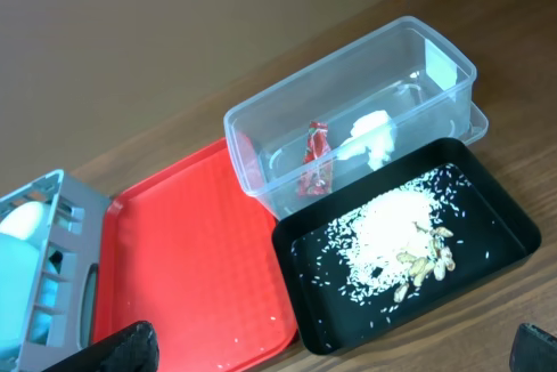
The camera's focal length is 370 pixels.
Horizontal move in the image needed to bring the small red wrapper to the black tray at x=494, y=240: right.
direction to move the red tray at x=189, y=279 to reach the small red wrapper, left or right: right
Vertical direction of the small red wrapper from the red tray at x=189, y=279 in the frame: up
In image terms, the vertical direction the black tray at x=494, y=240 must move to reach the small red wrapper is up.
